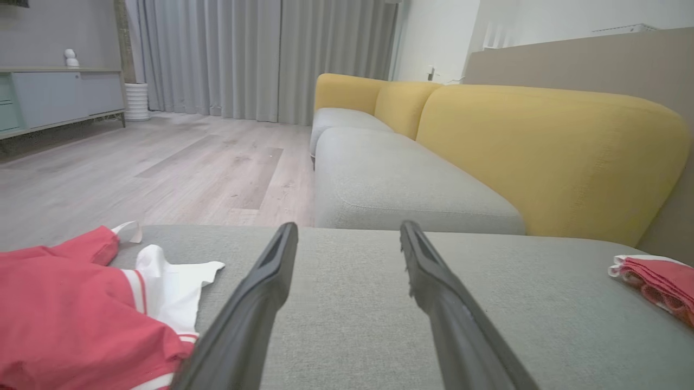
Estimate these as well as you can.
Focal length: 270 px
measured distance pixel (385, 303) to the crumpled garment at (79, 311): 272 millimeters.
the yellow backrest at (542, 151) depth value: 751 millimeters.
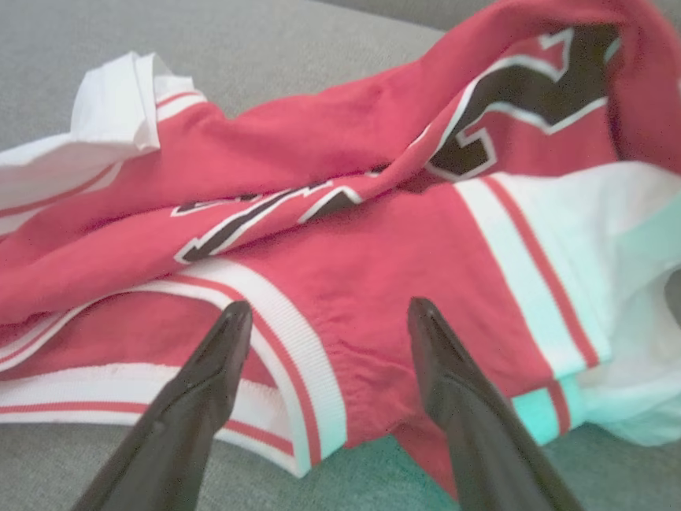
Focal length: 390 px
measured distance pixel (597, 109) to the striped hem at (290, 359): 128 millimeters.
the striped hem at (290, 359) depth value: 113 millimeters.
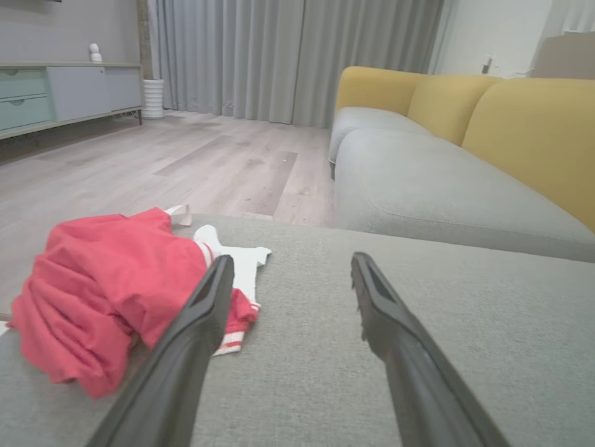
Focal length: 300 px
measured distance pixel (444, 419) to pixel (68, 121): 2541 millimeters.
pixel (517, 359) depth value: 258 millimeters.
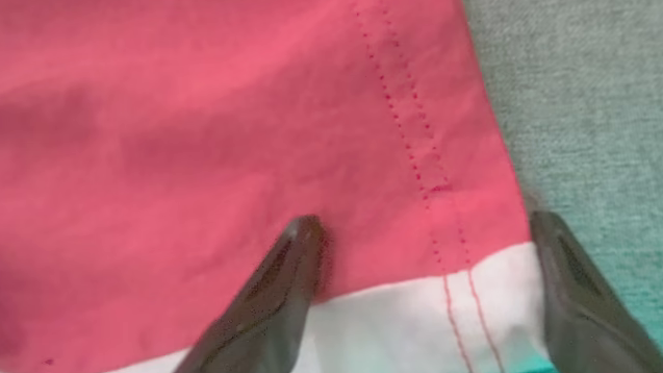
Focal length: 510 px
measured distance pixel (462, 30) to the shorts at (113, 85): 78 millimeters.
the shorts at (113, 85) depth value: 123 millimeters.
